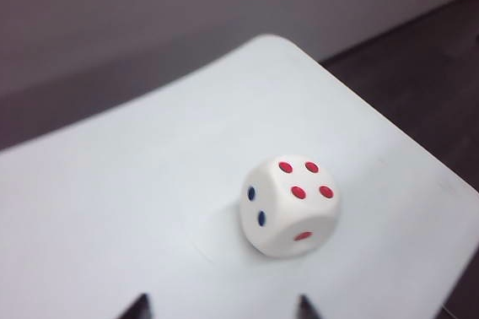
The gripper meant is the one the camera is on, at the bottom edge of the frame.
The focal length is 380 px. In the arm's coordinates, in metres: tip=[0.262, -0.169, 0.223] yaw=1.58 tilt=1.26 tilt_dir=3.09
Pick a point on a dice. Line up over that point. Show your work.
Dice: at (289, 197)
Where the gripper would land: below the image
Offset right in the image ≈ 0.069 m
Offset up in the image ≈ 0.173 m
Image right, in the arm's axes = (cos(yaw), sin(yaw)) = (cos(1.58), sin(1.58)) = (-0.009, 1.000)
Image up, in the arm's axes = (-sin(yaw), cos(yaw)) = (-1.000, -0.009)
Move = offset right × image right + offset up × image up = 0.069 × (-0.009, 1.000) + 0.173 × (-1.000, -0.009) = (-0.174, 0.067) m
Target = tip + move = (0.262, -0.169) + (-0.174, 0.067) = (0.088, -0.102) m
Length of the move = √((-0.174)² + 0.067²) = 0.186 m
Already lined up (within 0.02 m)? 0.186 ≥ 0.02, so no
